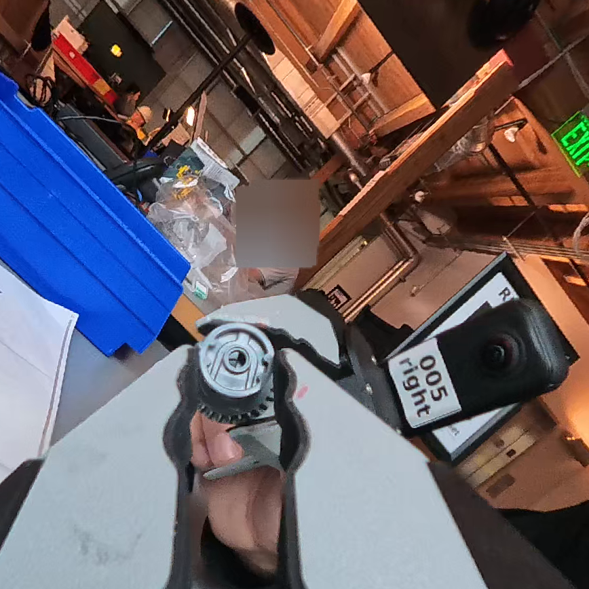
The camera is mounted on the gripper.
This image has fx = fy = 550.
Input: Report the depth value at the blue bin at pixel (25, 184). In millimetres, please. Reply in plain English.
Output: Depth: 471 mm.
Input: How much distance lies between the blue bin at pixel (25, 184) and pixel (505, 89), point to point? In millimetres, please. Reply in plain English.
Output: Looks like 4212 mm.
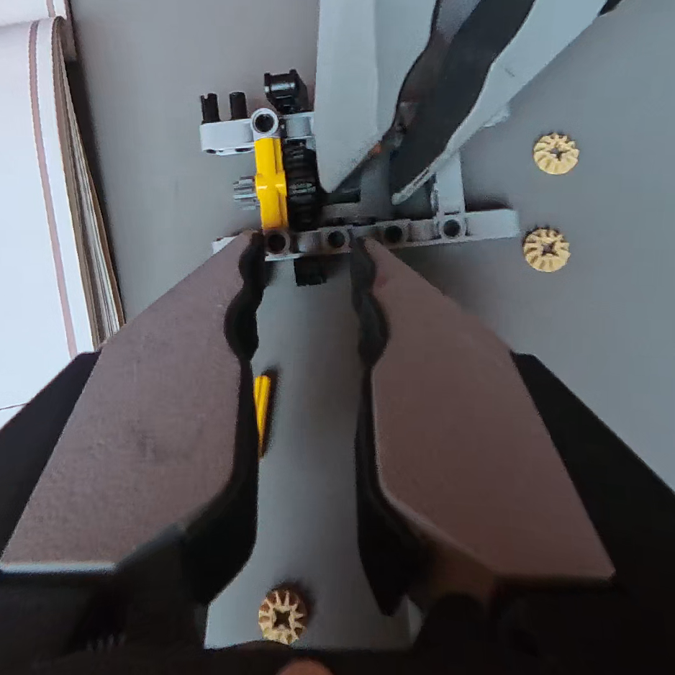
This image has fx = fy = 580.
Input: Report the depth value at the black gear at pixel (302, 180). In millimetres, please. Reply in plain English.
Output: Depth: 154 mm.
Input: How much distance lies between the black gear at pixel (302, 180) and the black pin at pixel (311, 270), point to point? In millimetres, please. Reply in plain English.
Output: Looks like 25 mm.
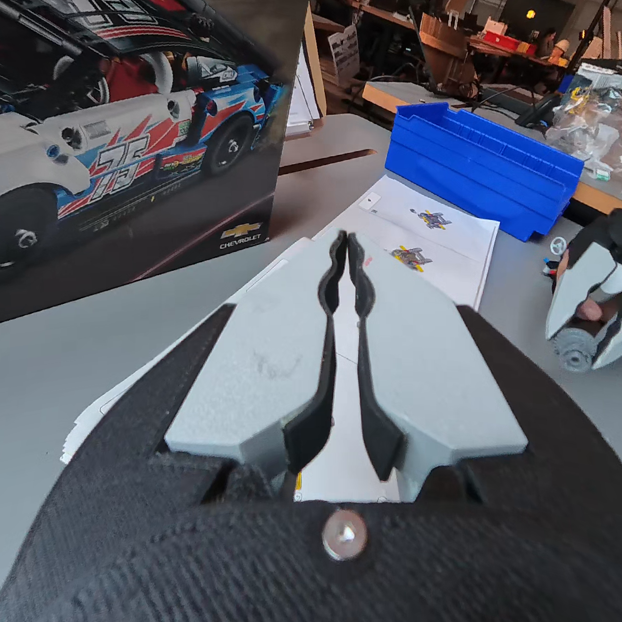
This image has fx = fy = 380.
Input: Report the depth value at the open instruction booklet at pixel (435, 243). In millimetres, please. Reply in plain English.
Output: Depth: 469 mm.
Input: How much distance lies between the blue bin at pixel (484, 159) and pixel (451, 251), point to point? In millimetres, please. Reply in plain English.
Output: Looks like 170 mm.
